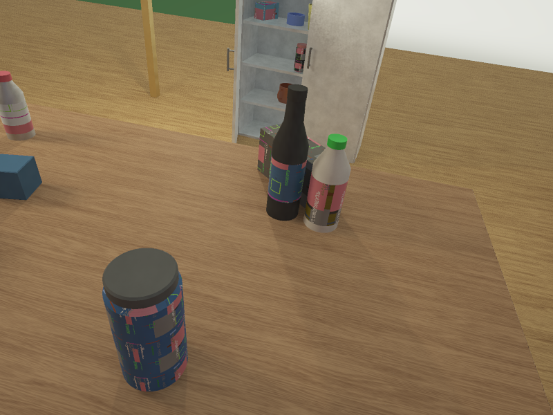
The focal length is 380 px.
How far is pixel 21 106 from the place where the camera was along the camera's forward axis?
792 millimetres

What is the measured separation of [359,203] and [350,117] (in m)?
1.398

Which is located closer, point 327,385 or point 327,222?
point 327,385

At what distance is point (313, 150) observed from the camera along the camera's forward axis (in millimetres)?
703

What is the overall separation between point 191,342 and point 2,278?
11.14 inches

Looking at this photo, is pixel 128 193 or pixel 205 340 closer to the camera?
pixel 205 340

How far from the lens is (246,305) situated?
0.524m

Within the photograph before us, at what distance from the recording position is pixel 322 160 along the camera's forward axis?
0.603 metres

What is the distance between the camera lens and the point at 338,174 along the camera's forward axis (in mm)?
598

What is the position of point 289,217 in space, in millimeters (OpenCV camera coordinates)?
(24, 18, 682)

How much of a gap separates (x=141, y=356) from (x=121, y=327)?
1.73 inches

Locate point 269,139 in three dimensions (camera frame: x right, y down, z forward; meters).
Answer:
(-0.014, -0.133, 0.746)

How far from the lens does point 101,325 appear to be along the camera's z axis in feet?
1.567

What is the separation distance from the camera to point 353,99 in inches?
78.30

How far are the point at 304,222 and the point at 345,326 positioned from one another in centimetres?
22.0

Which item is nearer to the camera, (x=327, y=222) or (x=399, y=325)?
(x=399, y=325)

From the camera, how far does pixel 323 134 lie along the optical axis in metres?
2.152
